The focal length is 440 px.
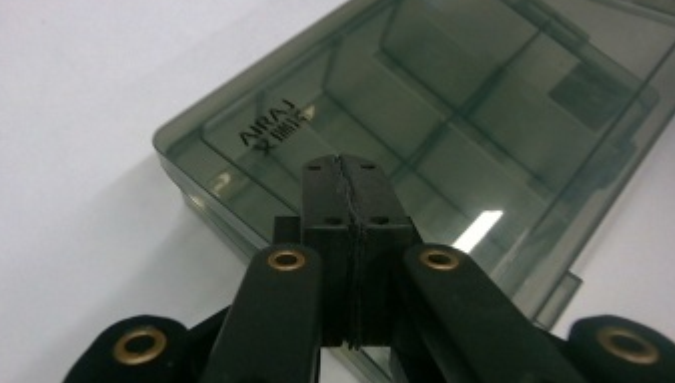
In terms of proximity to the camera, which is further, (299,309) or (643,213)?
(643,213)

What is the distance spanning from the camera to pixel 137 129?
205 millimetres

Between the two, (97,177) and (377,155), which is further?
(377,155)

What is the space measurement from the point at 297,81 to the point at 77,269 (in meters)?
0.12

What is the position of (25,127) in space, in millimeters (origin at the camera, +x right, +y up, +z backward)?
(-146, 30, -194)

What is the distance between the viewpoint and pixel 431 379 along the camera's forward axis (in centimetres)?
7.4

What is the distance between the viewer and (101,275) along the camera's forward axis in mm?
173

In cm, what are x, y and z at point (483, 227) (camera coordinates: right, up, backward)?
(6.9, -1.7, -21.0)

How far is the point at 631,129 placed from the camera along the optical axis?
8.73 inches

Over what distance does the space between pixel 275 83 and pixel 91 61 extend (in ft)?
0.35

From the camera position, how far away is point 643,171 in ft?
0.85

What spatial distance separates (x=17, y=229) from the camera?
17.4cm

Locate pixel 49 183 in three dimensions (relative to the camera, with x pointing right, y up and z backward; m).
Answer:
(-0.129, 0.004, -0.185)

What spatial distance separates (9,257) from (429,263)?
0.18 m

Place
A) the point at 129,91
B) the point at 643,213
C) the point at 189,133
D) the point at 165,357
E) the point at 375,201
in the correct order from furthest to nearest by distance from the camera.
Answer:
the point at 643,213 → the point at 129,91 → the point at 189,133 → the point at 375,201 → the point at 165,357

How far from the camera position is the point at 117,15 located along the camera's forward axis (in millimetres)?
231

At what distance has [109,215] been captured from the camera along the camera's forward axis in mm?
185

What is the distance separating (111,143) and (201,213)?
5.8 cm

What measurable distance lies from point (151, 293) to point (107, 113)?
9.3 centimetres

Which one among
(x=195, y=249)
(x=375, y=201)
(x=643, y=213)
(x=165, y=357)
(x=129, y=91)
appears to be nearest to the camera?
(x=165, y=357)

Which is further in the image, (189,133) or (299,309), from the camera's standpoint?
(189,133)

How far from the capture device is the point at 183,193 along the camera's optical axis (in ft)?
0.62

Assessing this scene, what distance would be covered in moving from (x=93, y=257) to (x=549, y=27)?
0.823 ft
